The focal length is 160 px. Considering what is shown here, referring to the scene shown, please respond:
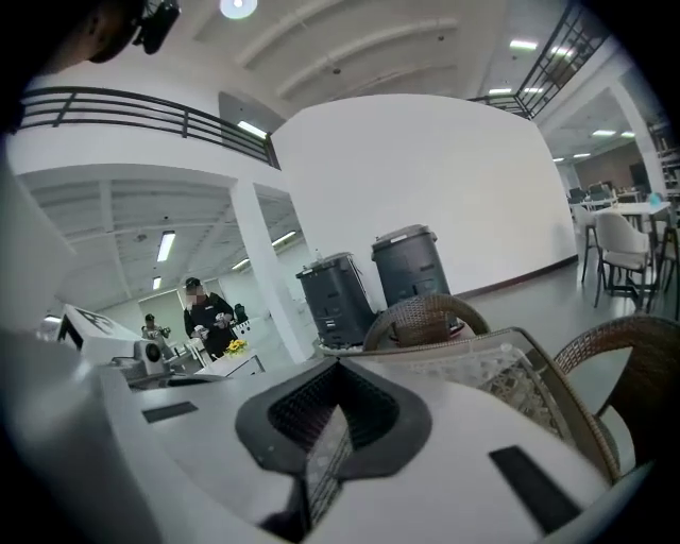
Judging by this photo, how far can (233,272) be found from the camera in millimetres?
4562

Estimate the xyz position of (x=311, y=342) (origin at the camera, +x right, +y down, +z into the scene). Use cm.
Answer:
(-36.4, 83.8, 193.4)

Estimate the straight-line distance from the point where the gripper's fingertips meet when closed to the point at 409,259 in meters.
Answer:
1.25

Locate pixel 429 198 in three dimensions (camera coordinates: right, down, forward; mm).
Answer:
(1048, -924, 1635)

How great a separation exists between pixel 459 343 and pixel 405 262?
3.054ft

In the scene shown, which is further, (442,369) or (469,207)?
(469,207)

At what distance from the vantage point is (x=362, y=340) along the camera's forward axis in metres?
1.52

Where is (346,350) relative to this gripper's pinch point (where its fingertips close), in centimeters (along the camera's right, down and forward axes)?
(7.2, 69.6, 144.3)

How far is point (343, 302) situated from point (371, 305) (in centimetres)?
40.0

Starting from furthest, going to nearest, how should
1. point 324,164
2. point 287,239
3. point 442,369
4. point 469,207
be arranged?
point 287,239 → point 324,164 → point 469,207 → point 442,369

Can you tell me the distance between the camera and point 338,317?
1.51 meters

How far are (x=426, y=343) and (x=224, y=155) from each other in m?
2.62

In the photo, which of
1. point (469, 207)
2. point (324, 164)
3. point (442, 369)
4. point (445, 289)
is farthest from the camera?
point (324, 164)

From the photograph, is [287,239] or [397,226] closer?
[397,226]

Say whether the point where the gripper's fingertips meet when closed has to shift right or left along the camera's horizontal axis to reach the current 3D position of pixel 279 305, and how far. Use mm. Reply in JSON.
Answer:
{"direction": "left", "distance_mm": 658}

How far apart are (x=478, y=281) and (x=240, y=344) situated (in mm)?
2659

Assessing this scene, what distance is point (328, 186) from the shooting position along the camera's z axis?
202.5 centimetres

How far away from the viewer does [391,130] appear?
1.55m

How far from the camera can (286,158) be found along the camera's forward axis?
215.3cm

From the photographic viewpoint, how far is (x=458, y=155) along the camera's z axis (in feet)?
4.49

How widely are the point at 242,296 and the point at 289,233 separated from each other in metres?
2.59

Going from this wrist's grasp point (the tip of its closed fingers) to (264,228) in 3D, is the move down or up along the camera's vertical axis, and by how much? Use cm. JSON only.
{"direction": "up", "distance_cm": 60.7}

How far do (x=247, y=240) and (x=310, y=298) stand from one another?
3.239 ft

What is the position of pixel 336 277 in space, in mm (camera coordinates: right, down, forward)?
(-39, 12, 1469)

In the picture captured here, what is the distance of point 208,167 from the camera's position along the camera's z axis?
3.934 feet

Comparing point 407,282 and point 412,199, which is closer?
point 407,282

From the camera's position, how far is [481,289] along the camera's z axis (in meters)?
1.62
